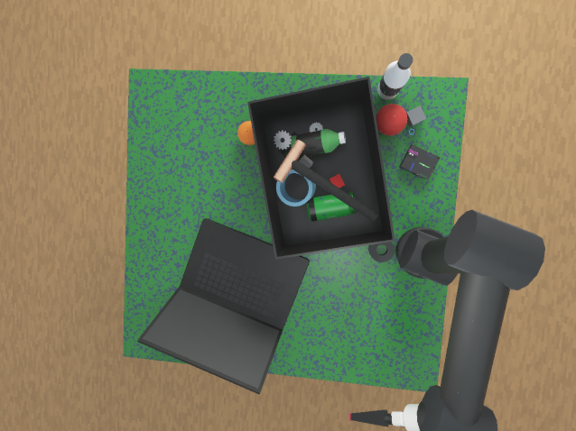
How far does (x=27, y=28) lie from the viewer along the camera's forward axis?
5.835 ft

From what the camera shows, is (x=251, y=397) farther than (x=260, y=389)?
Yes

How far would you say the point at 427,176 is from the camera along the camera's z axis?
0.990 m

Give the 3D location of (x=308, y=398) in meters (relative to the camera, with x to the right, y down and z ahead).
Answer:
(0.100, 0.908, 1.770)

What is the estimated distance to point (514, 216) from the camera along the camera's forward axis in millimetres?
1595

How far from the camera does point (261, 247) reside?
3.522ft

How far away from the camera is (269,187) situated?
968 mm

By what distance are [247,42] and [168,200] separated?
0.958 m

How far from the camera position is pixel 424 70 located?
62.53 inches

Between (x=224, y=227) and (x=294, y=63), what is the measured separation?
3.138 ft

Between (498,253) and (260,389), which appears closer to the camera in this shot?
(498,253)

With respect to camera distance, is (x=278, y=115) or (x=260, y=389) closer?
(x=260, y=389)

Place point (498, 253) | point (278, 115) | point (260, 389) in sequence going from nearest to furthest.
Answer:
1. point (498, 253)
2. point (260, 389)
3. point (278, 115)

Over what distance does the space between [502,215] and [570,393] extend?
87.6 centimetres

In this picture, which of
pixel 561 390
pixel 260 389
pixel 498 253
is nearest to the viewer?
pixel 498 253

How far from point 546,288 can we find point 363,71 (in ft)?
4.189

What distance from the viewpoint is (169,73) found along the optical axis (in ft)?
3.525

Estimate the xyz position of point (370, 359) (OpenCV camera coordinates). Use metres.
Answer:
(0.248, 0.432, 1.076)

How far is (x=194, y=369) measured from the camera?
5.987 feet

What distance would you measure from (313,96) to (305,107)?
115 mm

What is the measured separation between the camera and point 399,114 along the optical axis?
939mm

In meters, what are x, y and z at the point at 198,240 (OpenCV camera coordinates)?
(-0.275, 0.076, 1.094)

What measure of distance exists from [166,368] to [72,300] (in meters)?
0.606
